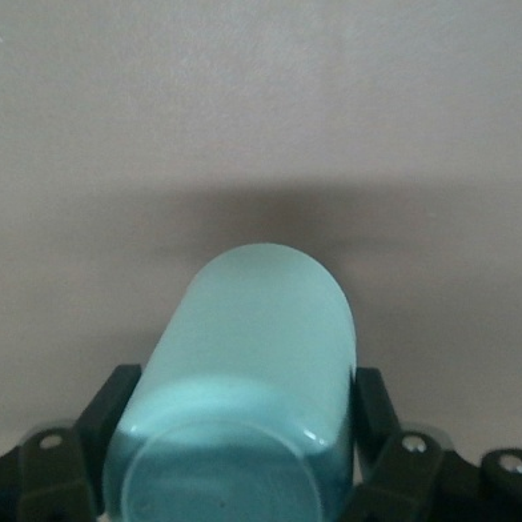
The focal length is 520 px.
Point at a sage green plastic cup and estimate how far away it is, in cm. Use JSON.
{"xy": [233, 432], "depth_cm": 11.0}
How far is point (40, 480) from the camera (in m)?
0.100
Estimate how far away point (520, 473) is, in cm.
10.0
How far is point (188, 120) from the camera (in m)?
0.213
